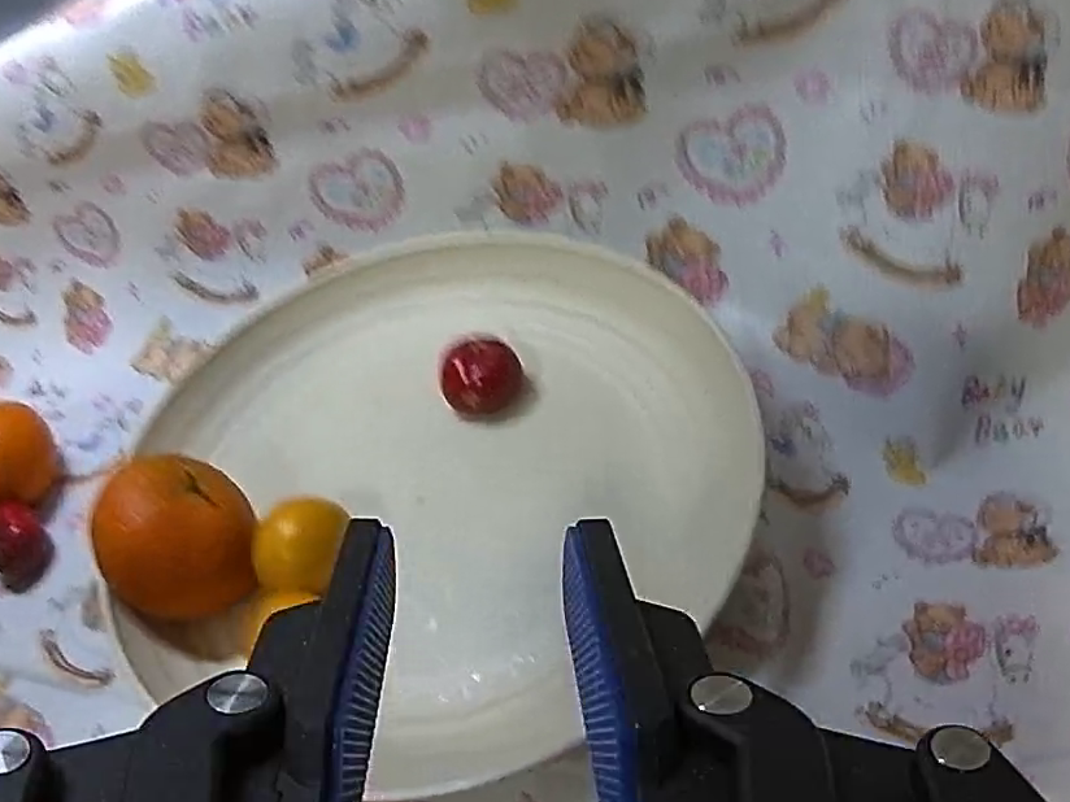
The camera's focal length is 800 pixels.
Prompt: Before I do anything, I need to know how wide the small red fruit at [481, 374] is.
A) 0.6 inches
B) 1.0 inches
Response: B) 1.0 inches

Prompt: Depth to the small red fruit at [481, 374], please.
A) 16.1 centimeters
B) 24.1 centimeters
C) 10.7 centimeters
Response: B) 24.1 centimeters

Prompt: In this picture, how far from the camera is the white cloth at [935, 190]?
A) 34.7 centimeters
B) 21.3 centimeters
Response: B) 21.3 centimeters

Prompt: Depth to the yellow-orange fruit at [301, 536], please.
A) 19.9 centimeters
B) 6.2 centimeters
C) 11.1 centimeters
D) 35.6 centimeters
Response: A) 19.9 centimeters

